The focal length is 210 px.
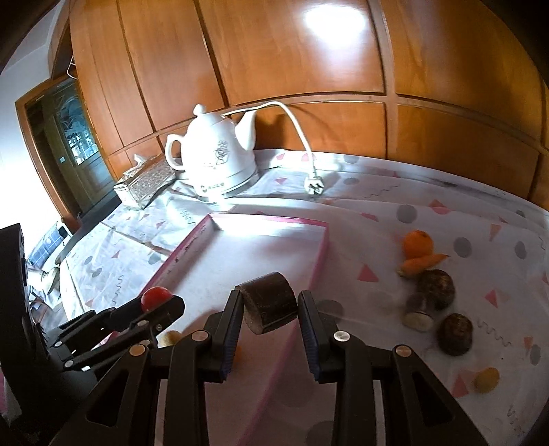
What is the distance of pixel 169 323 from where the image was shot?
13.4cm

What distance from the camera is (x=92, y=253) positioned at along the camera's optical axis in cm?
40.4

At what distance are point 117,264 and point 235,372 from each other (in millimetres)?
332

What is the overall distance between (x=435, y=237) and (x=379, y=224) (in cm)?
8.6

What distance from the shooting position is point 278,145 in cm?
46.0

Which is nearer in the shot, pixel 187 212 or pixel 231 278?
pixel 231 278

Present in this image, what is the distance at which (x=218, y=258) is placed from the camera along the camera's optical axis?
276 millimetres

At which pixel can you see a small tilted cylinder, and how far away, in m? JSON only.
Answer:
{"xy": [267, 303], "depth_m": 0.112}

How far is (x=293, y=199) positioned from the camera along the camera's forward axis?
0.316m

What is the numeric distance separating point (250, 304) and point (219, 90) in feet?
1.714

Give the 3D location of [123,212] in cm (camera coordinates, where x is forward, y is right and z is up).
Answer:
(53.5, -45.2, 8.2)

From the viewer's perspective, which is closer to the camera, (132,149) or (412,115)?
(412,115)

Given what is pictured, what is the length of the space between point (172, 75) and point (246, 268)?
0.600m

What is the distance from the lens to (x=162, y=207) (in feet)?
1.529

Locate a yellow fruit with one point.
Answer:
(486,379)

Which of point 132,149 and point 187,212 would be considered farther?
point 132,149

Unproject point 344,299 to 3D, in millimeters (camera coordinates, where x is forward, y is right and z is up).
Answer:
(195, 74, -60)

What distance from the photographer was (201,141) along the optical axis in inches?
13.62

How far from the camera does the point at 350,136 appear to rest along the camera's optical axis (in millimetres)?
367

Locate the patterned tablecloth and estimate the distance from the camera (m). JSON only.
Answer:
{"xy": [377, 191], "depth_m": 0.314}
